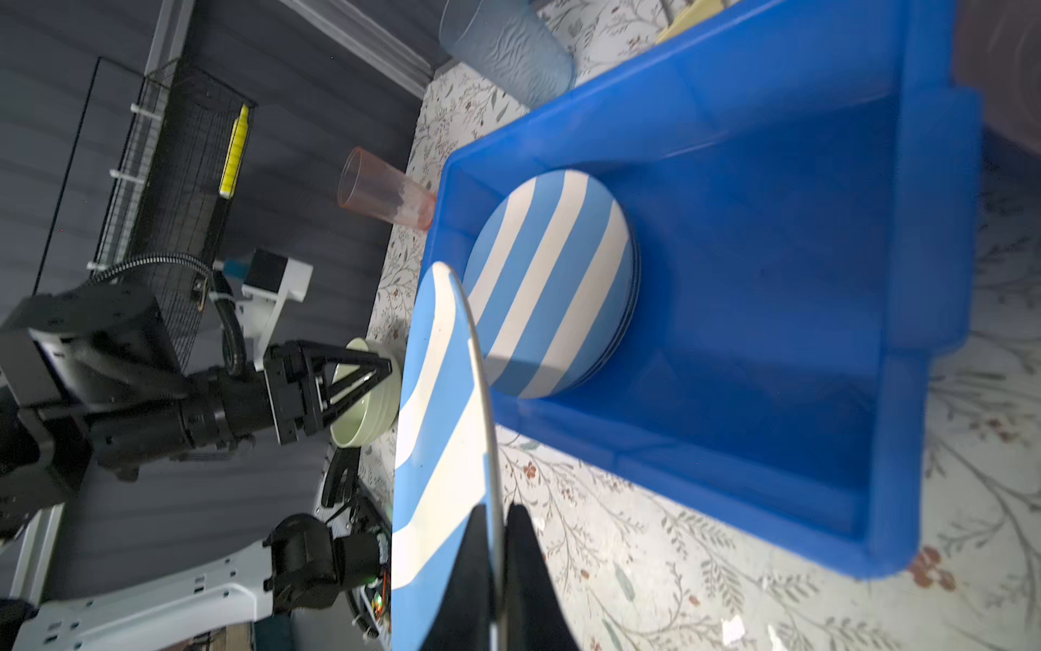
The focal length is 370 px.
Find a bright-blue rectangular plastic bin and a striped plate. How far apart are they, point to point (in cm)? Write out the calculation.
Bright-blue rectangular plastic bin: at (778, 143), depth ≈ 25.0 cm
Striped plate: at (551, 279), depth ≈ 33.1 cm
Offset across the image ≈ 16.6 cm
Depth offset = 33.1 - 25.0 = 8.1 cm
Total distance = √(offset across the image² + depth offset²) = √(16.6² + 8.1²) = 18.5 cm
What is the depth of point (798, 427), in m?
0.21
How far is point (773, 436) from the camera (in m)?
0.22
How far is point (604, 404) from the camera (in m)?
0.31
